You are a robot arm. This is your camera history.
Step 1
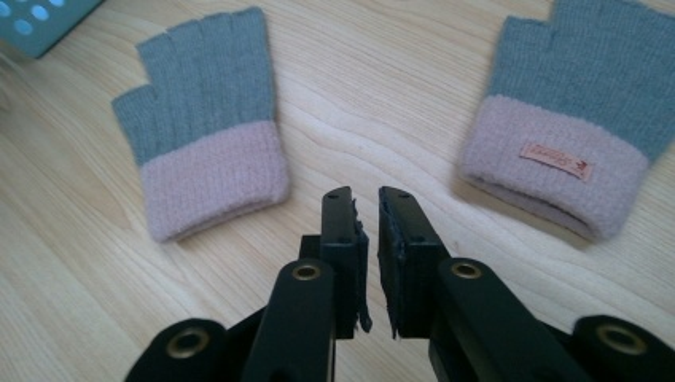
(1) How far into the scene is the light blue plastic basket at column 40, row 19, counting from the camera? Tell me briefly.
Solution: 248 millimeters or so.
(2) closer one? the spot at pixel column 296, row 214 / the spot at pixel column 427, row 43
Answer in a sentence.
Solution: The spot at pixel column 296, row 214 is closest.
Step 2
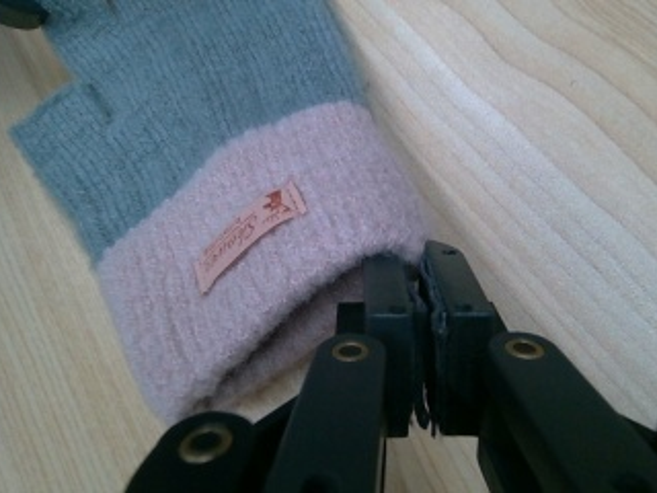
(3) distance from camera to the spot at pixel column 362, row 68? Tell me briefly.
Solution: 155 millimeters, roughly.
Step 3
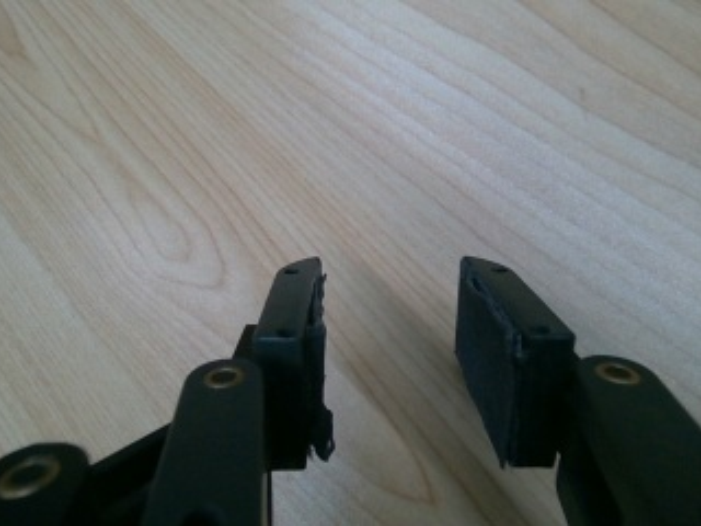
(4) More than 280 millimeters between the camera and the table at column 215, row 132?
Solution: No
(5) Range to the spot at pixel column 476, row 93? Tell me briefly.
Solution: Around 132 millimeters.
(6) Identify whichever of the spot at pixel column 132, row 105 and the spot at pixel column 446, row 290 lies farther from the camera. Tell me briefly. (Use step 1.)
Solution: The spot at pixel column 132, row 105, I'd say.
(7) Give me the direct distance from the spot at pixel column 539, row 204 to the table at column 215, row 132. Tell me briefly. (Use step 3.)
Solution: approx 95 millimeters
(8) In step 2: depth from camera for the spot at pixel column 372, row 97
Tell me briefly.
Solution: Approximately 152 millimeters.
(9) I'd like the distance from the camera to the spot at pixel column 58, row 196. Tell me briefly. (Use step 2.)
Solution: Maybe 152 millimeters.
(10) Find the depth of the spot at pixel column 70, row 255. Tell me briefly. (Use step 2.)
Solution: Roughly 161 millimeters from the viewpoint.
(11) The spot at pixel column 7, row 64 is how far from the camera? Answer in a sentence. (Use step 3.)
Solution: I'd say 166 millimeters.
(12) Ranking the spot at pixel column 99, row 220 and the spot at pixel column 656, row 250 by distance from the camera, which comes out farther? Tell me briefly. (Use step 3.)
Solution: the spot at pixel column 99, row 220
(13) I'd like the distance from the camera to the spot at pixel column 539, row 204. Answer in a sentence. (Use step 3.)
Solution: The depth is 122 millimeters.
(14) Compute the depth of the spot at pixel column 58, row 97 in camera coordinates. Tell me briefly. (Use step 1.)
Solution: 245 millimeters from the camera.
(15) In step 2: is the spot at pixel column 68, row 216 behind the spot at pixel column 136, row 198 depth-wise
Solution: Yes
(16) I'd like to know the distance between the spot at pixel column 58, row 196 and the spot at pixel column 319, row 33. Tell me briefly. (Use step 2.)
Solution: Somewhere around 100 millimeters.
